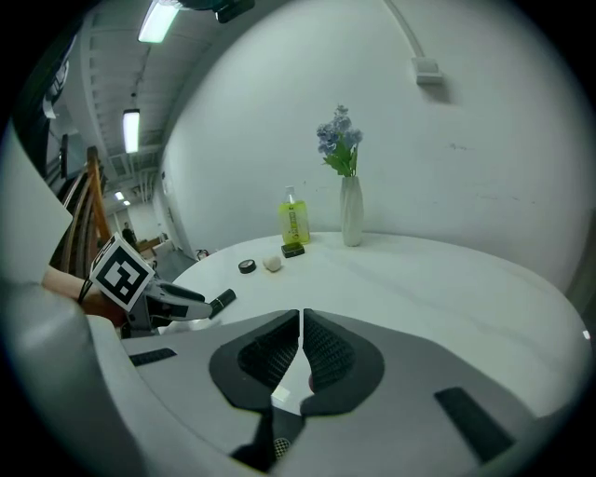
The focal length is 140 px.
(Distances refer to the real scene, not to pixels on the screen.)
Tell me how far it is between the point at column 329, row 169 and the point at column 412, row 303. ~52.1cm.
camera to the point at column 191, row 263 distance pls ~238.5cm.
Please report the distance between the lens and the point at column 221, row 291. ~31.0cm.
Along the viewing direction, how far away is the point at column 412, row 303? ~20.4cm.
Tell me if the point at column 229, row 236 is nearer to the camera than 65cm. Nope.
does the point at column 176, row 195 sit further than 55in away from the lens Yep.
